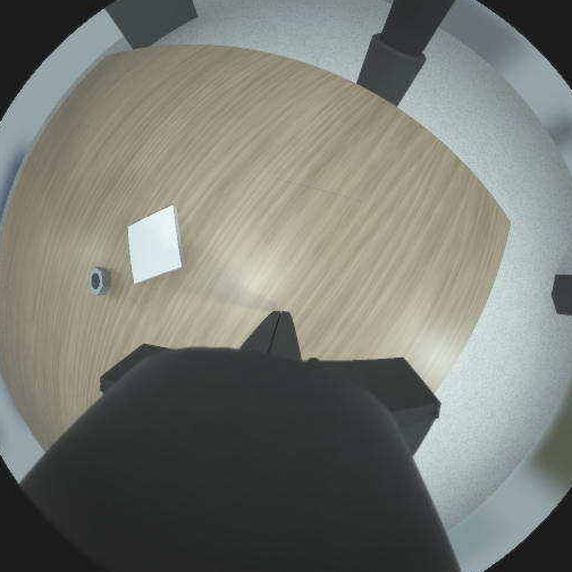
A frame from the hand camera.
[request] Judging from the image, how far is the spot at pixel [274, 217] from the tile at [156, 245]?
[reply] 10.5 cm.
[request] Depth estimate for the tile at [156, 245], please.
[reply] 15.8 cm.
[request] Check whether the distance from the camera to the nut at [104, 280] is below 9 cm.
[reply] No.
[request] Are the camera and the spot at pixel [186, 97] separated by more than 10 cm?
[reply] Yes.
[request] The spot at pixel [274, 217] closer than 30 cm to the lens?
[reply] Yes.
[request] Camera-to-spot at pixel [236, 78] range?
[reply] 15.7 cm.
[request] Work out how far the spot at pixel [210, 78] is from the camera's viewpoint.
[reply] 15.8 cm.
